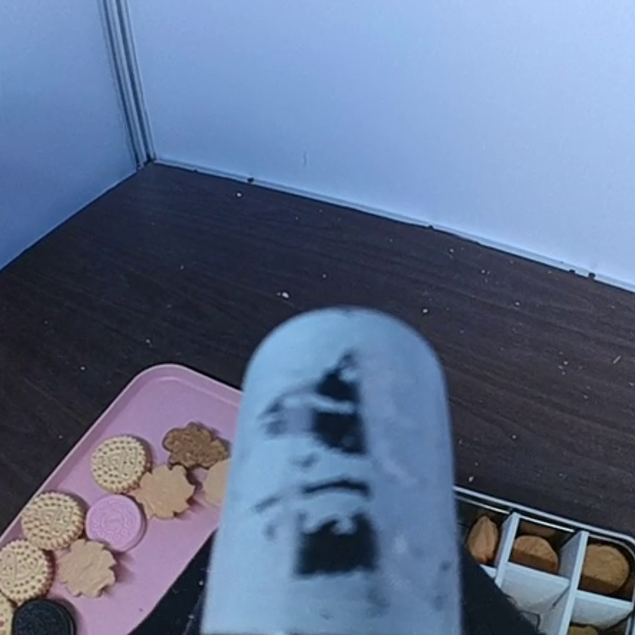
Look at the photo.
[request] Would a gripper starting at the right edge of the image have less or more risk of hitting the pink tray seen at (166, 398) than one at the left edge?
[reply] less
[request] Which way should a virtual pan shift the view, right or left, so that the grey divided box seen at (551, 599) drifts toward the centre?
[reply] right
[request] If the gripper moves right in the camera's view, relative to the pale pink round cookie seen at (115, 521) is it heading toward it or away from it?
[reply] away from it
